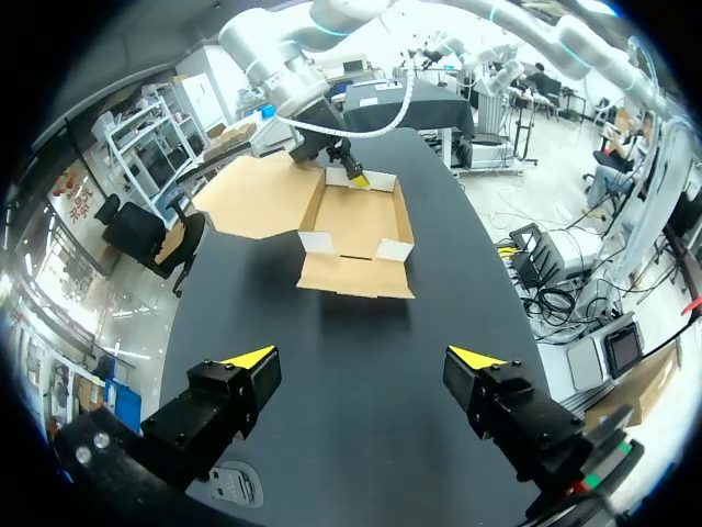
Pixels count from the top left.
Camera-to-point at (x=260, y=94) range?
(a) 6.96 m
(b) 2.09 m
(c) 4.66 m
(d) 3.12 m
d
Camera-to-point at (x=212, y=124) range?
(a) 2.74 m
(b) 8.46 m
(c) 4.81 m
(d) 14.86 m
a
Camera-to-point at (x=449, y=136) range?
(a) 0.40 m
(b) 1.23 m
(c) 0.70 m
b
Camera-to-point at (x=294, y=455) range?
(a) 0.42 m
(b) 0.13 m
(c) 0.23 m
c
